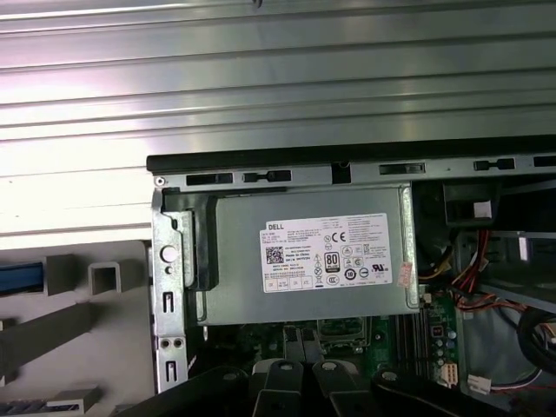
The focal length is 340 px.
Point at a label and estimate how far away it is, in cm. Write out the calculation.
Location: (323, 252)
Edge pixels: (262, 257), (389, 248)
Size in pixels = sqrt((389 - 262)^2 + (257 - 248)^2) = 127 px
True size: about 7.7 cm
Depth = focal length * true size / size in pixels = 340 * 7.7 / 127 = 20.6 cm
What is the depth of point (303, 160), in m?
0.197
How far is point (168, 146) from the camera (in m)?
0.369
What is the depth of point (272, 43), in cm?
37.4
